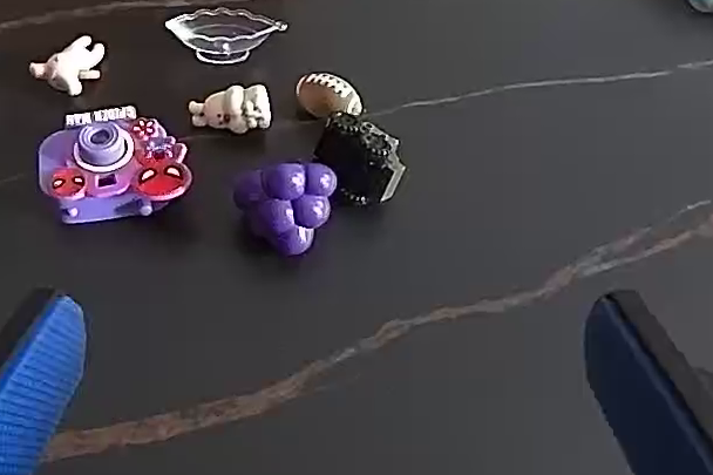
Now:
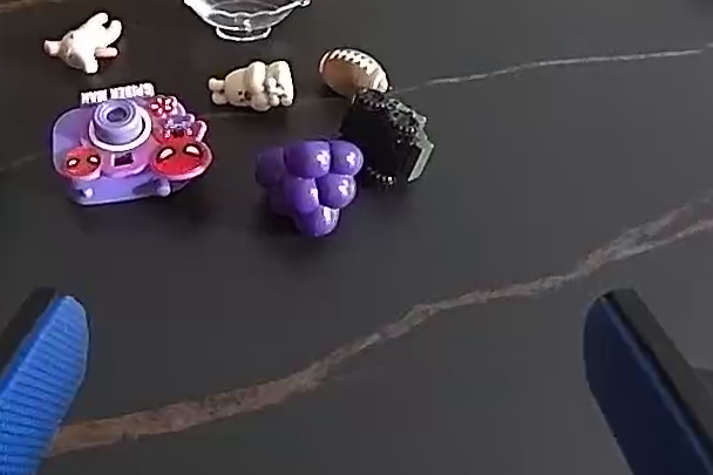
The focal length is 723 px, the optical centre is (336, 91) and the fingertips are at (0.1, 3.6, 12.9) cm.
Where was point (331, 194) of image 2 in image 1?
[306, 215]
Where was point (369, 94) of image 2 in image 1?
[344, 117]
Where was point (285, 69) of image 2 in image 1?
[263, 93]
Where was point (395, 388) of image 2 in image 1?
[370, 399]
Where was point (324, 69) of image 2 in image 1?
[300, 93]
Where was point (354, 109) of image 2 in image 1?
[329, 132]
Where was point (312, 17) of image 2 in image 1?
[289, 41]
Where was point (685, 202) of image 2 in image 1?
[651, 221]
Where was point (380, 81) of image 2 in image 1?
[354, 104]
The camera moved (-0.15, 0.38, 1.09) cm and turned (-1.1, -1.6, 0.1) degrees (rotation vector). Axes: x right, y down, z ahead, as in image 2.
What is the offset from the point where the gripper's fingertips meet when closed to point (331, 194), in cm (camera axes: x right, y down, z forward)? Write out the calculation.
In image 1: (306, 215)
Lens distortion: small
Corrected for the turn = (306, 215) rotated by (1.1, 1.6, -0.1) degrees = (326, 201)
Disparity in y = 201 − 194 = 7 px, too small to triangulate
Estimated depth ≈ 25.6 cm
Right of the camera = (x − centre x) × depth ÷ focal length = (331 − 336) × 25.6 ÷ 723 = -0.2 cm
Down from the camera = (y − centre y) × depth ÷ focal length = (194 − 91) × 25.6 ÷ 723 = 3.6 cm
From the fingertips = (right, down, depth) − fingertips = (-0.2, 3.6, 25.6) − (0.1, 3.6, 12.9) = (-0.3, 0.0, 12.7) cm
Between the fingers? no
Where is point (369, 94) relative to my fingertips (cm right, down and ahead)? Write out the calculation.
In image 1: (344, 117)
Lens distortion: small
Corrected for the turn = (344, 117) rotated by (1.1, 1.6, -0.1) degrees = (364, 103)
Disparity in y = 103 − 94 = 9 px, too small to triangulate
Estimated depth ≈ 28.6 cm
Right of the camera = (x − centre x) × depth ÷ focal length = (369 − 336) × 28.6 ÷ 723 = 1.3 cm
Down from the camera = (y − centre y) × depth ÷ focal length = (94 − 91) × 28.6 ÷ 723 = 0.1 cm
From the fingertips = (right, down, depth) − fingertips = (1.3, 0.1, 28.6) − (0.1, 3.6, 12.9) = (1.2, -3.5, 15.7) cm
Between the fingers? no
